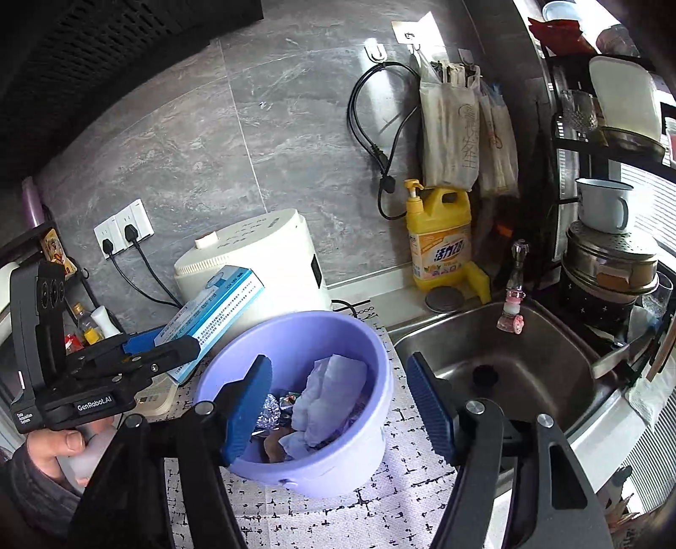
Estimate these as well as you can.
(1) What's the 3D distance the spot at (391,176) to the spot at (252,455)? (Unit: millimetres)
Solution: 506 millimetres
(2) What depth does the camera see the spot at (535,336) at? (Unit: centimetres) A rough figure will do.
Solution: 42 centimetres
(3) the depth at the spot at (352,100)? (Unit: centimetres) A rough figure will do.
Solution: 41 centimetres
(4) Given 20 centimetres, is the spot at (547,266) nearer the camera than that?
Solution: No
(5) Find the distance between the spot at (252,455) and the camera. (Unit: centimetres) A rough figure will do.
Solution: 25 centimetres
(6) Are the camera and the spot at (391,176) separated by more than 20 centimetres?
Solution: Yes
